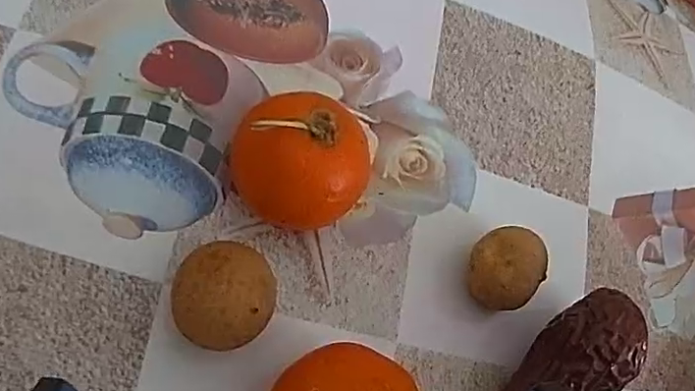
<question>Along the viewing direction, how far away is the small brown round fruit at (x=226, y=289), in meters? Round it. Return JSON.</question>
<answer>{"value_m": 0.14}</answer>
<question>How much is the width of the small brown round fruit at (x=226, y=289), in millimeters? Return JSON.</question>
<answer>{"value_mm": 24}</answer>
